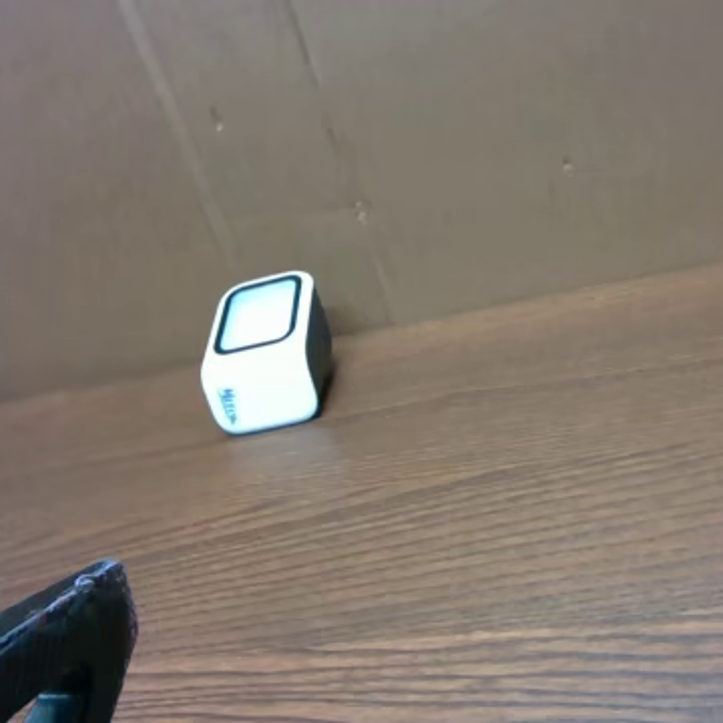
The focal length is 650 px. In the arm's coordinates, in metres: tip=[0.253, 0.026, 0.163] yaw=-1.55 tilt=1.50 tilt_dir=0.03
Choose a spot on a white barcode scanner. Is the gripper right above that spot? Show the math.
White barcode scanner: pixel (270, 362)
Going straight down, the gripper lands: below the image
Offset right in the image ≈ -0.173 m
Offset up in the image ≈ 0.374 m
Image right, in the arm's axes = (cos(yaw), sin(yaw)) = (cos(-1.55), sin(-1.55)) = (0.021, -1.000)
Image up, in the arm's axes = (-sin(yaw), cos(yaw)) = (1.000, 0.021)
Move = offset right · image right + offset up · image up = -0.173 · (0.021, -1.000) + 0.374 · (1.000, 0.021) = (0.370, 0.181) m
Target = tip + move = (0.253, 0.026) + (0.370, 0.181) = (0.623, 0.207) m
Distance to move = √(0.370² + 0.181²) = 0.412 m
Lined up (within 0.02 m)? 0.412 ≥ 0.02, so no
